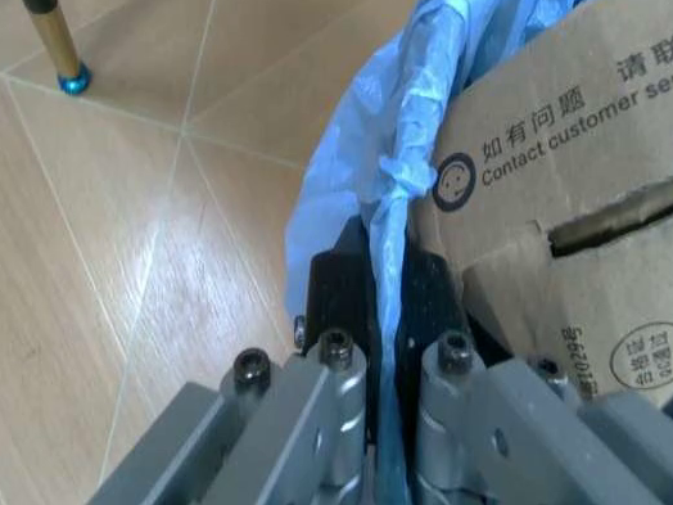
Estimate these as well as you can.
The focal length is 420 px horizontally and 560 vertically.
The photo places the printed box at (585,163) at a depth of 11.6 cm.
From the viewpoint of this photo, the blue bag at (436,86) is 11.4 cm away.
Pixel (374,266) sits 11.5 cm from the camera.
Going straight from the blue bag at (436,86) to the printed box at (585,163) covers 4.5 cm.
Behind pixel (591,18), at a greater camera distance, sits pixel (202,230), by 34.3 cm.
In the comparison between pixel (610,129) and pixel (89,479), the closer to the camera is pixel (610,129).
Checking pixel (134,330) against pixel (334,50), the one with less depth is pixel (134,330).
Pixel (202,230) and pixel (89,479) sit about 21.3 cm from each other.
